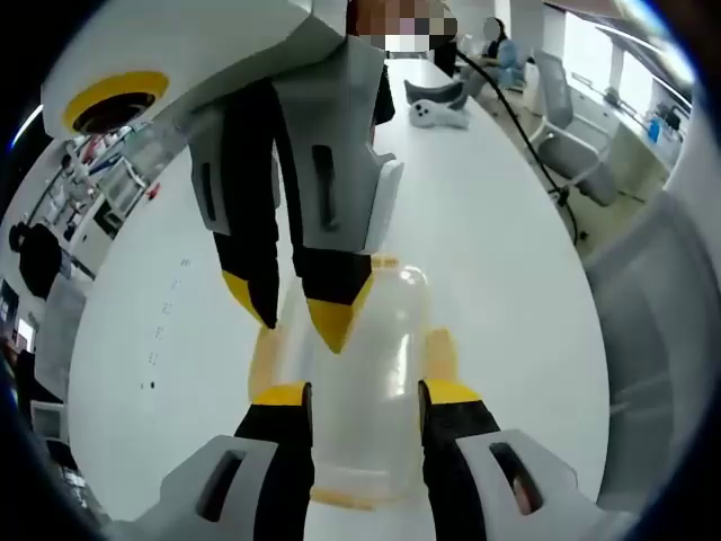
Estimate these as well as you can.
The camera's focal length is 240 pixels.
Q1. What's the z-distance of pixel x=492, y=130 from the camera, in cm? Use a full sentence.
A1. The photo places pixel x=492, y=130 at a depth of 42.5 cm.

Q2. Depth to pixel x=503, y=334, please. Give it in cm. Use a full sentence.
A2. Pixel x=503, y=334 is at a depth of 20.6 cm.

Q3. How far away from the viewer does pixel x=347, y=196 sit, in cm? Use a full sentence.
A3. The camera sees pixel x=347, y=196 at a depth of 6.6 cm.

